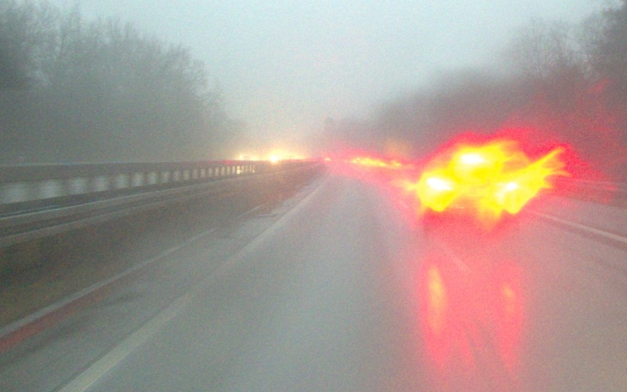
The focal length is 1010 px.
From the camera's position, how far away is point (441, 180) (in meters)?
17.8

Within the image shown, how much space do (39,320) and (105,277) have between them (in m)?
2.92

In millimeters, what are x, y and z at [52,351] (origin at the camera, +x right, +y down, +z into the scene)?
(-2242, 1268, 8946)

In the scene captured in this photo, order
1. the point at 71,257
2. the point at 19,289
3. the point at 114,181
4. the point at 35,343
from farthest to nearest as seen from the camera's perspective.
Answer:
the point at 114,181
the point at 71,257
the point at 19,289
the point at 35,343

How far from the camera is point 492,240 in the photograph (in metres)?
17.7

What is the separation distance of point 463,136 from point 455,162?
0.46 metres

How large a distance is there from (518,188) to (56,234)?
340 inches

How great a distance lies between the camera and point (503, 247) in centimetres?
1782

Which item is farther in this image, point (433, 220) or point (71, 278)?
point (433, 220)

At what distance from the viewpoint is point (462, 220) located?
17.9 metres

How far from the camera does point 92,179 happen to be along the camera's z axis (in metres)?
15.6

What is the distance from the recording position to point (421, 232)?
58.6 feet

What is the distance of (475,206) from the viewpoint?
17.9 meters

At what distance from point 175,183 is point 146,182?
2.77 meters

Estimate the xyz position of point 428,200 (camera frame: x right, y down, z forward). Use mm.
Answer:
(2055, 72, 17868)

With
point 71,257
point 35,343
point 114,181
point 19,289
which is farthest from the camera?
point 114,181

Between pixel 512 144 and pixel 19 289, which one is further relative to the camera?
pixel 512 144

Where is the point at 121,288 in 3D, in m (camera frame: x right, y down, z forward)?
(-2.20, 1.02, 11.88)

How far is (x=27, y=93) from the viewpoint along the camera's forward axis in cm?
1130

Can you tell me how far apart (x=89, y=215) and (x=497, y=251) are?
7831mm

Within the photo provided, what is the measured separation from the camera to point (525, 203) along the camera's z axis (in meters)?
17.8

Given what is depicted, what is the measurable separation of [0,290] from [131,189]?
7.55 meters

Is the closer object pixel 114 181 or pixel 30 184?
pixel 30 184
